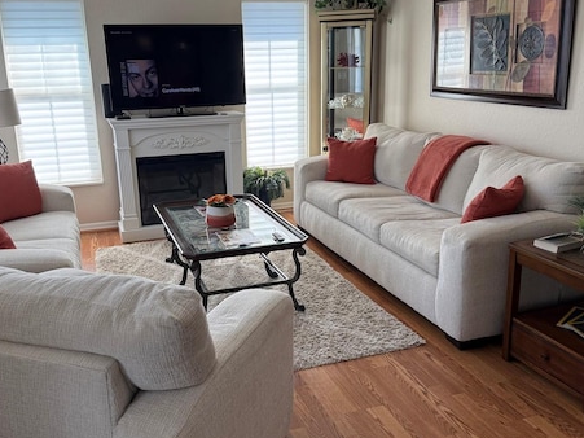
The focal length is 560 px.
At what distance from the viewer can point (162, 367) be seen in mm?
1334

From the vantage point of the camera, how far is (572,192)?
9.89 ft

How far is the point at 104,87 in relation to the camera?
15.4ft

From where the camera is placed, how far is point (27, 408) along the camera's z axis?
1.40 m

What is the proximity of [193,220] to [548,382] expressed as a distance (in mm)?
2202

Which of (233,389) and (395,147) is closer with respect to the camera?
(233,389)

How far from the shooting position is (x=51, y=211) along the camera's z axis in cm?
388

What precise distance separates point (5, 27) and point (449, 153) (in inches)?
145

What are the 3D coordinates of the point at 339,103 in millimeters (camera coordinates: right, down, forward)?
(447, -1086, 5270)

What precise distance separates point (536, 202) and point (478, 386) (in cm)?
111

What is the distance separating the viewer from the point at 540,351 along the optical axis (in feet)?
8.76

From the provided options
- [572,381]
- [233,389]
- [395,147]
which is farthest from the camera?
[395,147]

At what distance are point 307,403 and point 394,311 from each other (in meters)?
1.11

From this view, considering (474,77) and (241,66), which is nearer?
(474,77)

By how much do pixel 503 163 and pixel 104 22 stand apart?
134 inches

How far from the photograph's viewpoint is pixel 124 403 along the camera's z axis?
4.50 ft

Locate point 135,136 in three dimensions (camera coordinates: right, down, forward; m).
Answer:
(-1.34, -0.70, 4.76)

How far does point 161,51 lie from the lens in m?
4.79

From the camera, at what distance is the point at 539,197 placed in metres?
3.15

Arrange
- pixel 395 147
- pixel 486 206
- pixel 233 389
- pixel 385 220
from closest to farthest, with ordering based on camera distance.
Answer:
pixel 233 389 < pixel 486 206 < pixel 385 220 < pixel 395 147

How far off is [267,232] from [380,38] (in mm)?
2896

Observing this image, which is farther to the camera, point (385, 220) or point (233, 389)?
point (385, 220)

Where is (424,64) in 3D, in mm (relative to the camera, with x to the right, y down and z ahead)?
(1119, -1315, 4790)
